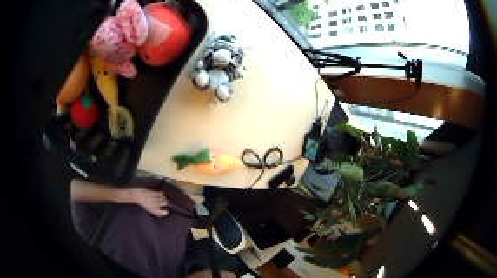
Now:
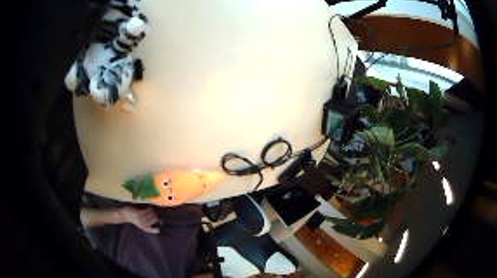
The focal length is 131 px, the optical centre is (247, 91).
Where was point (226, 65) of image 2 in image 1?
[260, 97]
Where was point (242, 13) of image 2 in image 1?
[272, 73]
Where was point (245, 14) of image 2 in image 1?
[273, 74]
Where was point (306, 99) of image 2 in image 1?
[294, 126]
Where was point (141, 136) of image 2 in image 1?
[206, 125]
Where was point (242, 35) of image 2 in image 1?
[270, 84]
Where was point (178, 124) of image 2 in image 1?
[230, 122]
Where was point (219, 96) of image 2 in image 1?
[253, 112]
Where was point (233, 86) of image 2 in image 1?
[261, 108]
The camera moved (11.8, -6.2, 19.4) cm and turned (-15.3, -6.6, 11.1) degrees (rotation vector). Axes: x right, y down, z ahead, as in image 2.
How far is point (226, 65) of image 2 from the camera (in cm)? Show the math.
Same point in image 1: (260, 97)
Lens distortion: small
Corrected for the turn = (260, 97) rotated by (15.3, 6.6, -11.1) degrees = (274, 57)
Disparity in x = 274 − 226 = 48 px
Pixels from centre = 274 − 247 = 27 px
Depth = (focal length × move right − pixels from centre × move ahead) ÷ disparity = (131 × 11.8 − 27 × 19.4) ÷ 48 = (1545.8 − 523.8) ÷ 48 = 1022 ÷ 48 = 21.3 cm
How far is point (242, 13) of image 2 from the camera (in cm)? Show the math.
Same point in image 1: (272, 73)
Lens distortion: too large to triangulate
Depth by eye ≈ 20.2 cm
